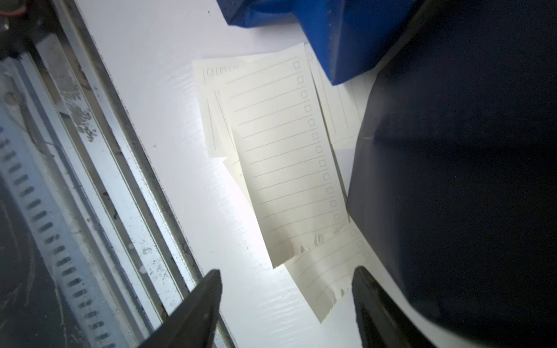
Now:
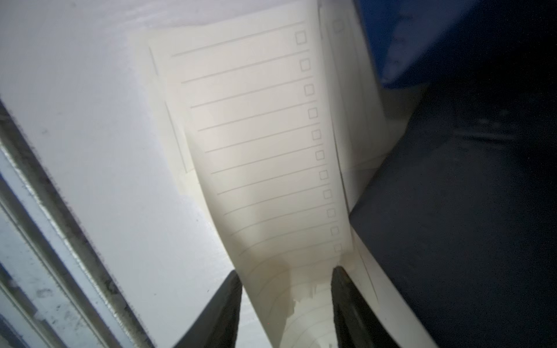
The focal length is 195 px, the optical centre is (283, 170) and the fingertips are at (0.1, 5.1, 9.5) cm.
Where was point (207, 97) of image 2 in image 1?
[244, 105]
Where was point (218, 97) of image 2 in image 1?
[251, 104]
